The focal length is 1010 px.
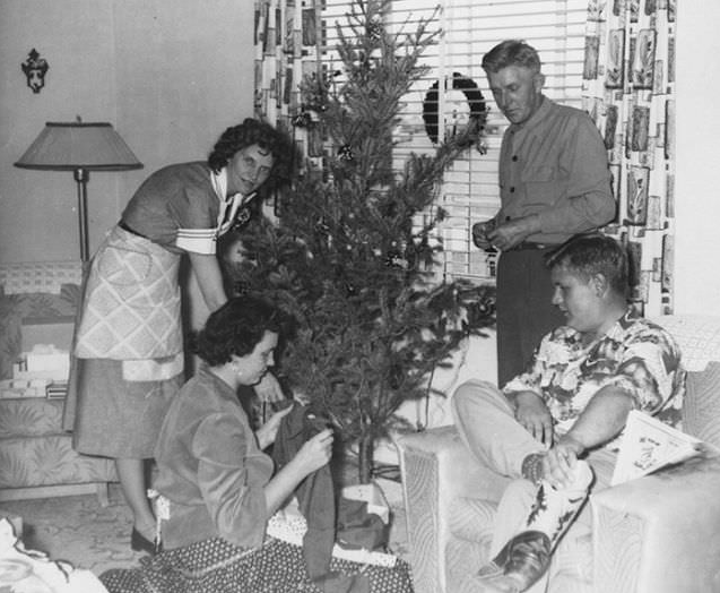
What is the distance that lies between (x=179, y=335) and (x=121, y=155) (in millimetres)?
1386

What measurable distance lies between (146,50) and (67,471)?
2204 mm

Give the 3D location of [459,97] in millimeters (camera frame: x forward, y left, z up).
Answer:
(3910, -385, 768)

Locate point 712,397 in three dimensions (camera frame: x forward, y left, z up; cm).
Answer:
(266, -93, -27)

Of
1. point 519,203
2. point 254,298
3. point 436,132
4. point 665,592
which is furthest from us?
point 436,132

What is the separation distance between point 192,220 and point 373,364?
75 centimetres

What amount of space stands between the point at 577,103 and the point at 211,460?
6.67 feet

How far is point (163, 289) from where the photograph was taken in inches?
130

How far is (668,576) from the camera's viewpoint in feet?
6.98

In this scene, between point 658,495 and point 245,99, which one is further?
point 245,99

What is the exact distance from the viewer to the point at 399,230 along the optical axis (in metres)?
3.39

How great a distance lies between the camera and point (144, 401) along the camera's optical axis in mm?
3280

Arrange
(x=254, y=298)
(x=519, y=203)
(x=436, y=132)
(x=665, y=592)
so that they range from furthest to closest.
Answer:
(x=436, y=132) → (x=519, y=203) → (x=254, y=298) → (x=665, y=592)

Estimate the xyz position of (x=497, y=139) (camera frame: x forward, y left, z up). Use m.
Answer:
(3.80, -0.52, 0.59)

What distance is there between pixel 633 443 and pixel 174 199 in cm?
161

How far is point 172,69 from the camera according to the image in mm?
4868

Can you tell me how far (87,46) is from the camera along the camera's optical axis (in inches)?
198

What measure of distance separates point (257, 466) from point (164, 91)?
9.70ft

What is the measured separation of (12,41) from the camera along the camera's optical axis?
4852 millimetres

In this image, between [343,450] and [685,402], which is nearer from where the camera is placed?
[685,402]

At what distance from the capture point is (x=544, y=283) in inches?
126

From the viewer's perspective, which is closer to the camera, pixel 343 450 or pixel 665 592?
pixel 665 592

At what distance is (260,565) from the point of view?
237 centimetres
